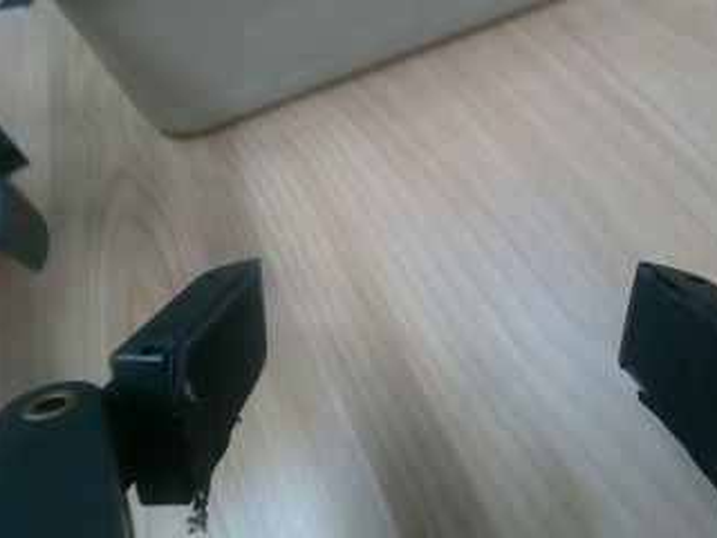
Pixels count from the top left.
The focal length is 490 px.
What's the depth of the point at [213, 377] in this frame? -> 7.4 centimetres
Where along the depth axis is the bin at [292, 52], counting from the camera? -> 21.3 centimetres
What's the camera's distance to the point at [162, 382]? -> 6.4 centimetres
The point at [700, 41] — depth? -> 20.8 centimetres
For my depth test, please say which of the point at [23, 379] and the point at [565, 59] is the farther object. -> the point at [565, 59]
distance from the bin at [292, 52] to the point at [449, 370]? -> 15.2 centimetres
